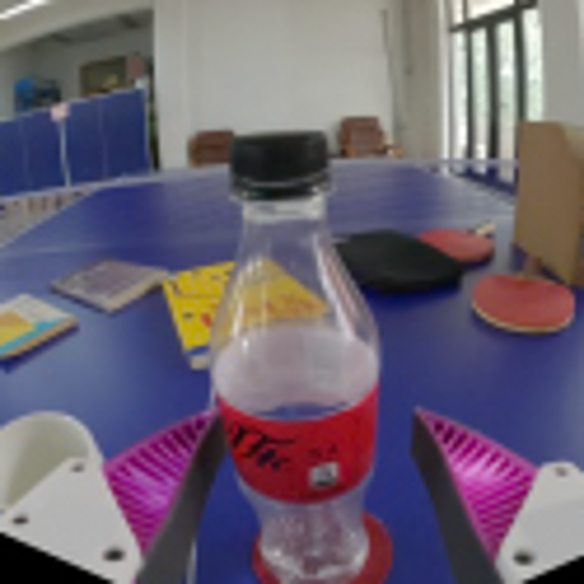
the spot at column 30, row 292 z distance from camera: 66.1 cm.
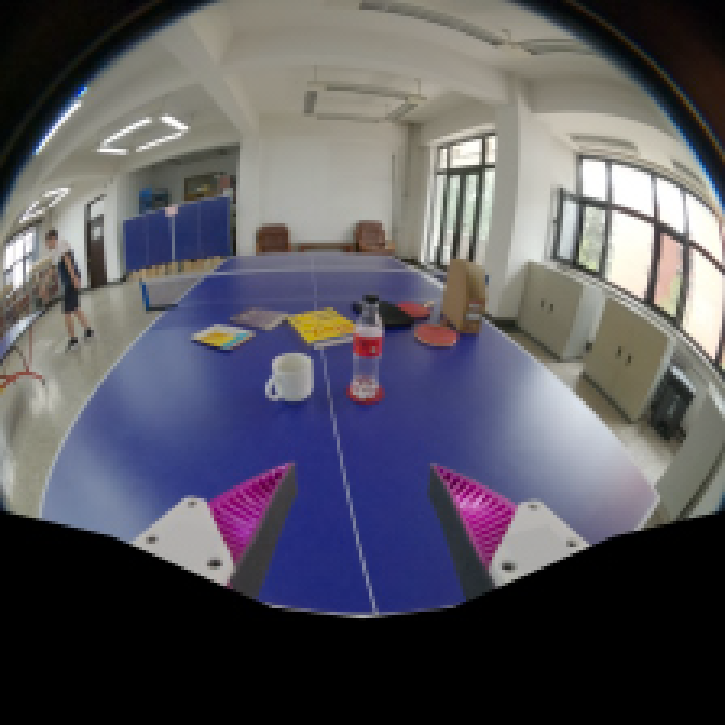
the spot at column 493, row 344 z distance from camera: 100.3 cm.
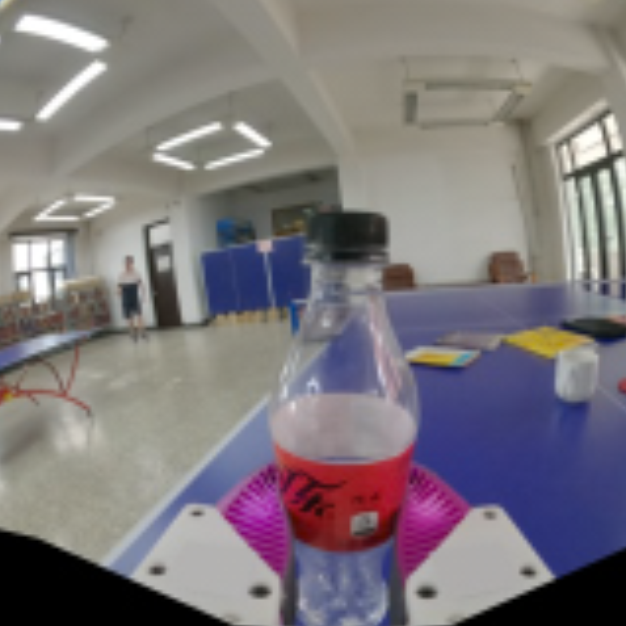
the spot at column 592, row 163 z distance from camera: 349.4 cm.
